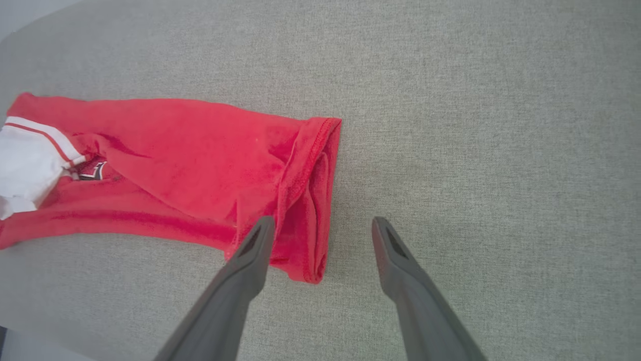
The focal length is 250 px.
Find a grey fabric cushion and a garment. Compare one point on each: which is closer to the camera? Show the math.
Grey fabric cushion: at (482, 91), depth ≈ 17.9 cm
Garment: at (168, 168), depth ≈ 20.4 cm
Depths: 17.9 < 20.4
Closer to the camera: grey fabric cushion
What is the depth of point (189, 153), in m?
0.201
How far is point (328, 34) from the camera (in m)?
0.219
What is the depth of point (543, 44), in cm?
18.1
